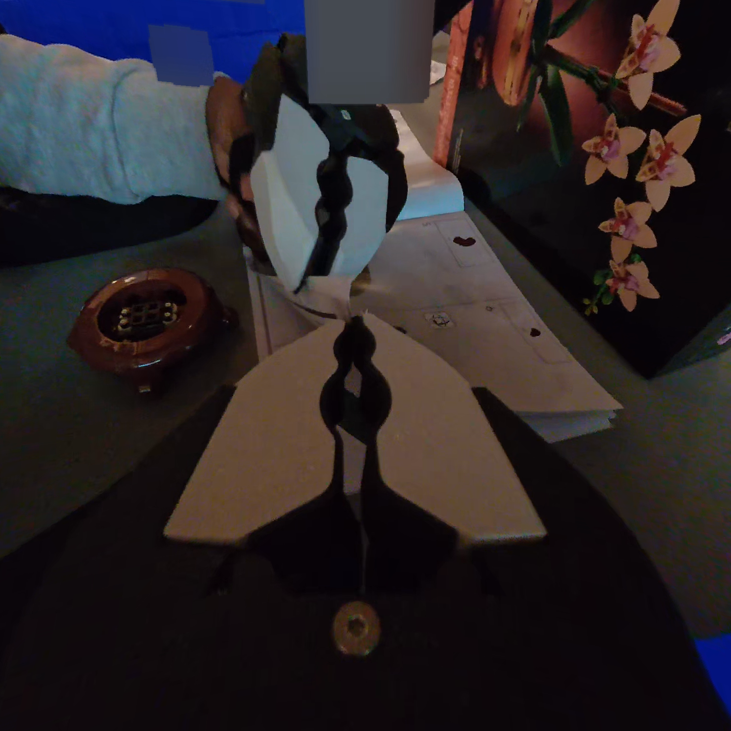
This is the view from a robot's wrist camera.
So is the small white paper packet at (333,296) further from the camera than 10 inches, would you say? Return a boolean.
False

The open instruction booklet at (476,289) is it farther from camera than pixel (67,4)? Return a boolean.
False

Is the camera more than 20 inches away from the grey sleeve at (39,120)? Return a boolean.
False

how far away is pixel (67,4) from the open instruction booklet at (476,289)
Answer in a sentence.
Taking depth into account, the open instruction booklet at (476,289) and pixel (67,4) are 17.4 inches apart.

